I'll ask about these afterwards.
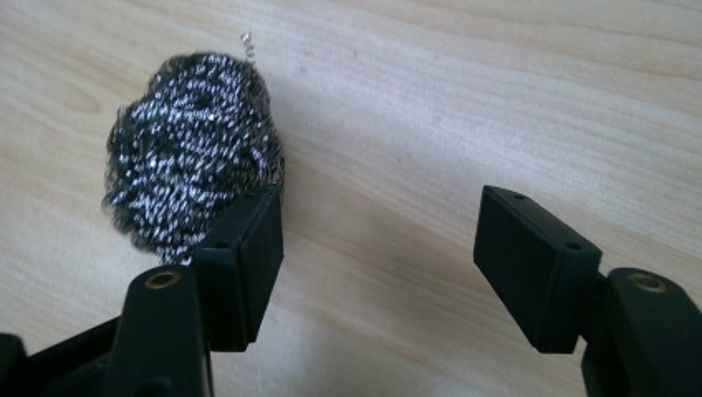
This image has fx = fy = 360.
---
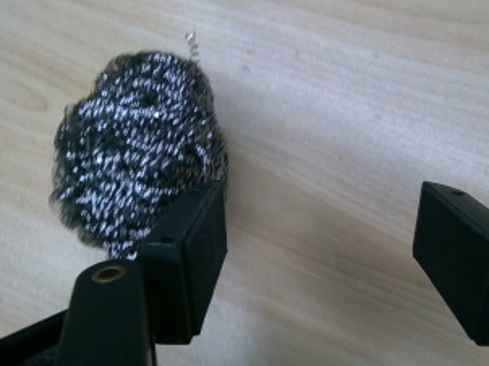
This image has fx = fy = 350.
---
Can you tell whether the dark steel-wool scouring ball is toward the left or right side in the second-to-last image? left
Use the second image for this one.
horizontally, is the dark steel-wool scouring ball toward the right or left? left
